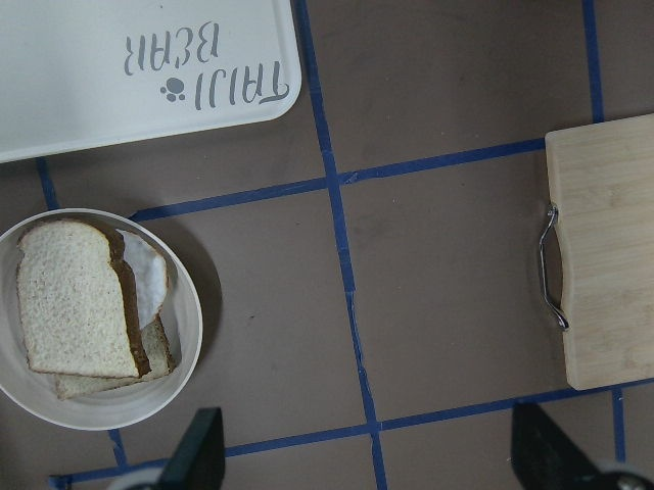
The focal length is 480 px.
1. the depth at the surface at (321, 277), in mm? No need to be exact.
432 mm
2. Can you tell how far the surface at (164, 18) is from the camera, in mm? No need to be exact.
391 mm
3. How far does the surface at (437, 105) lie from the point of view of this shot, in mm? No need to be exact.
408 mm
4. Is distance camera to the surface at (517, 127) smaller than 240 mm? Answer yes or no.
no
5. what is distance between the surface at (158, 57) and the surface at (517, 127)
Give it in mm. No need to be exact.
311 mm
